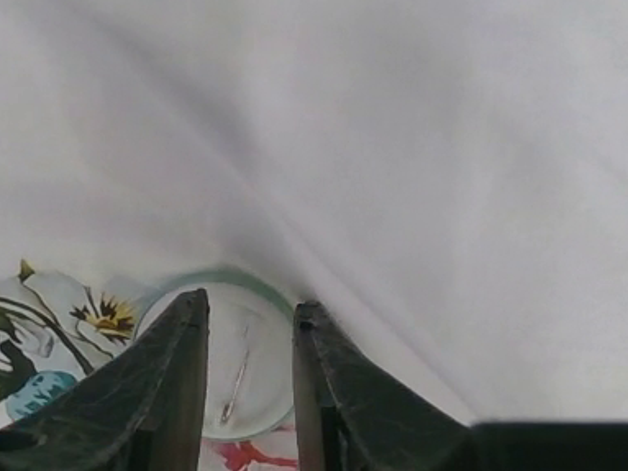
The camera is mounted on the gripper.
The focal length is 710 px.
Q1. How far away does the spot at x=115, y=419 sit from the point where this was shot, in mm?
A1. roughly 82 mm

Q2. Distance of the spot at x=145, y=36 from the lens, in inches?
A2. roughly 6.0 in

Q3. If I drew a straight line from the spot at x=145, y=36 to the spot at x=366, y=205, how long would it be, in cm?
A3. roughly 6.1 cm

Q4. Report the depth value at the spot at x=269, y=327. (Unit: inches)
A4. roughly 6.6 in

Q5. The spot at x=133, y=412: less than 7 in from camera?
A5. yes

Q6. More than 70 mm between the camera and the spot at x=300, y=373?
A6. yes

